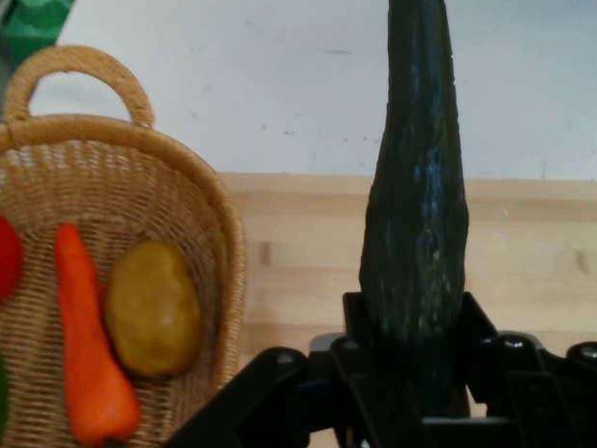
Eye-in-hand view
- camera-to-pixel (442, 54) distance: 16.4 cm
- larger camera distance the potato at (153, 307) or pixel (341, 204): Pixel (341, 204)
- pixel (463, 238) or pixel (26, 84) nearer camera: Pixel (463, 238)
- pixel (410, 214) depth value: 15.8 cm
- the carrot at (84, 349) depth estimate: 36.6 cm
- measured depth of pixel (62, 388): 39.3 cm
- range to pixel (219, 290): 40.4 cm
